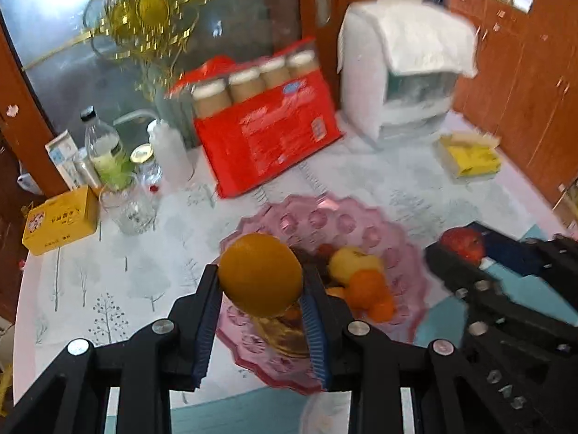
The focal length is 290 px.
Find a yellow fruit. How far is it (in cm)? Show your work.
Position in the image: (258, 271)
Edge pixels: (232, 302), (289, 248)
Size in the image = √((289 - 232)² + (302 - 248)²) = 79 px
Actual size ≈ 3.0 cm
Depth = focal length × actual size / size in the image = 290 × 3.0 / 79 = 11.0 cm
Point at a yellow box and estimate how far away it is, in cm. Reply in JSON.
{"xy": [67, 216], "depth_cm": 48.2}
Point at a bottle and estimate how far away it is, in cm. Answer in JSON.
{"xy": [106, 152], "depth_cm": 48.8}
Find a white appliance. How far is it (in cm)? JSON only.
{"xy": [403, 55], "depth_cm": 38.5}
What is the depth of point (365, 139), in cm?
59.6
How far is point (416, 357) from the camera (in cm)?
6.3
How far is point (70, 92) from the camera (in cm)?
48.5
